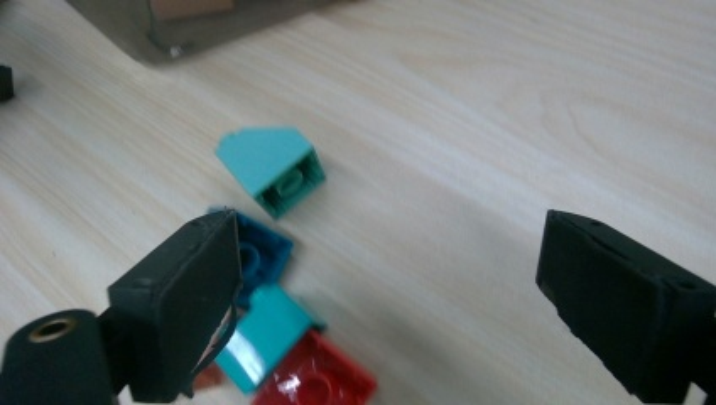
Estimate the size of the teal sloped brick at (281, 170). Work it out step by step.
Physical span ≈ 4.0 cm
Opposite edges: (244, 128), (304, 196)
Span in pixels = sqrt((304 - 244)^2 + (196 - 128)^2) = 91 px
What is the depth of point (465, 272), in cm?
15.5
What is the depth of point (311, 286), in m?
0.159
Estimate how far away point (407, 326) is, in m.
0.150
